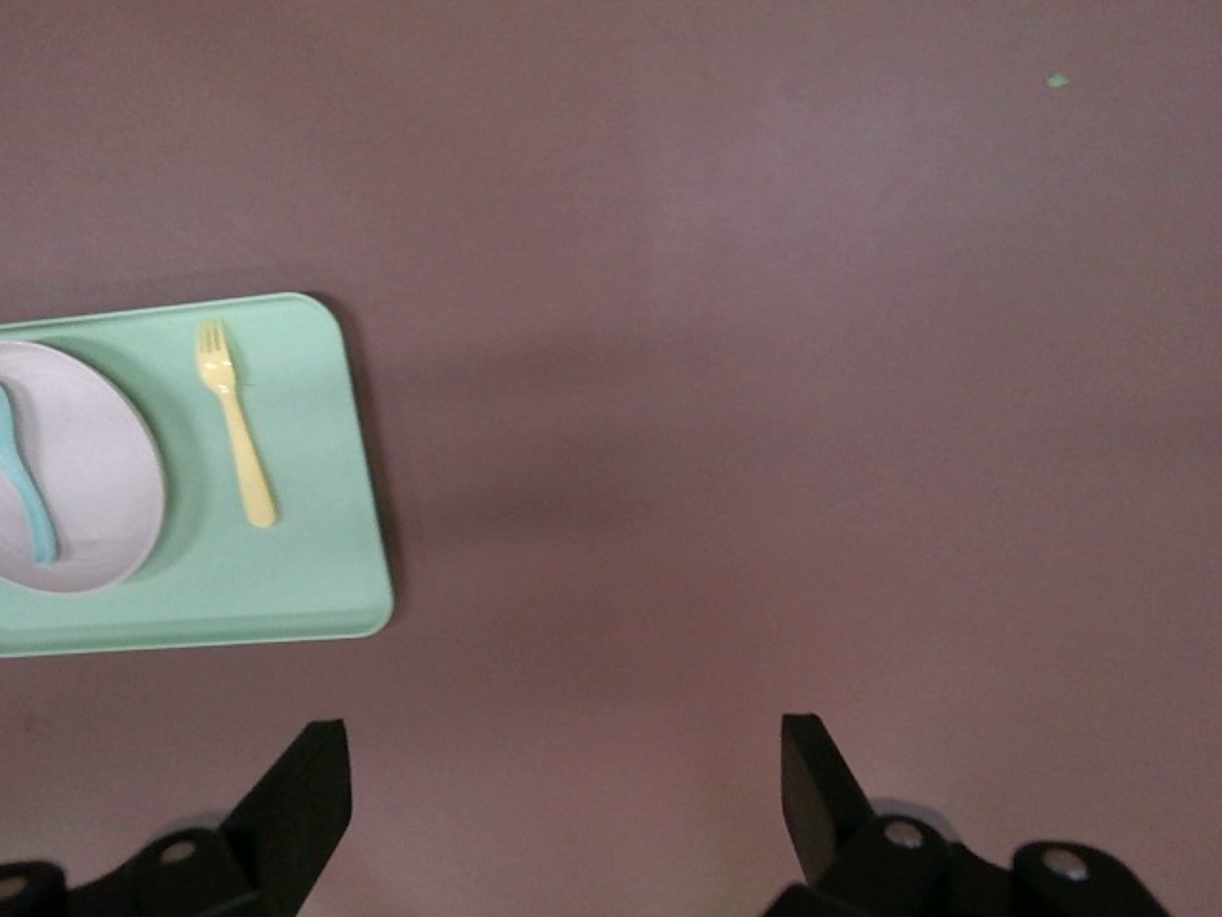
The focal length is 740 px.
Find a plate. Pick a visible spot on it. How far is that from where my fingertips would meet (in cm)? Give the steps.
Where the fingertips would meet: pixel (567, 730), depth ~ 16.4 cm
Plate: pixel (98, 476), depth ~ 56.3 cm
Ahead = object depth - fingertip depth = 56.3 - 16.4 = 39.9 cm
Right of the fingertips ~ -38.7 cm
Down from the fingertips ~ -4.8 cm
Distance = sqrt(ahead**2 + right**2 + down**2) = sqrt(39.9**2 + (-38.7)**2 + (-4.8)**2) = 55.8 cm
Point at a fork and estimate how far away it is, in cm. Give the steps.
Position in the image: (239, 449)
Opposite edges: (205, 322), (261, 528)
Size in the image = sqrt((261 - 205)**2 + (528 - 322)**2) = 213 px
Real size ~ 15.8 cm
Distance = focal length * real size / size in the image = 740 * 15.8 / 213 = 54.9 cm
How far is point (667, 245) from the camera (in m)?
0.489
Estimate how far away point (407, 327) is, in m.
0.519
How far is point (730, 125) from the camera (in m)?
0.465
